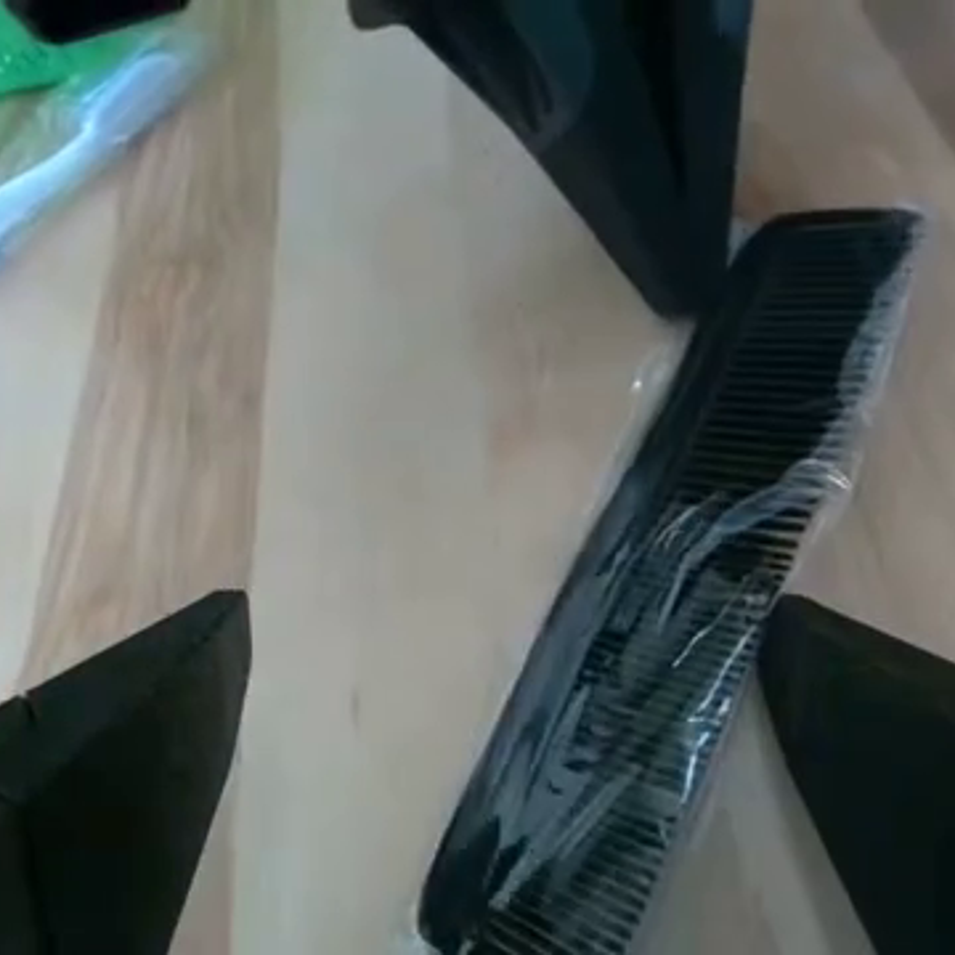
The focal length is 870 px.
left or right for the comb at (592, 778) Right
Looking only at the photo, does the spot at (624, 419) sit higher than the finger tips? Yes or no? Yes
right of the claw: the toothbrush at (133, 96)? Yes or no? No
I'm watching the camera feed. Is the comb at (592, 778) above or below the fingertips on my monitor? Below
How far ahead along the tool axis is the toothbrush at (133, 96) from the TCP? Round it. ~7 inches
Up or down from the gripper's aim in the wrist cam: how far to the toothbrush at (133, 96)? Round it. Up: 3 inches
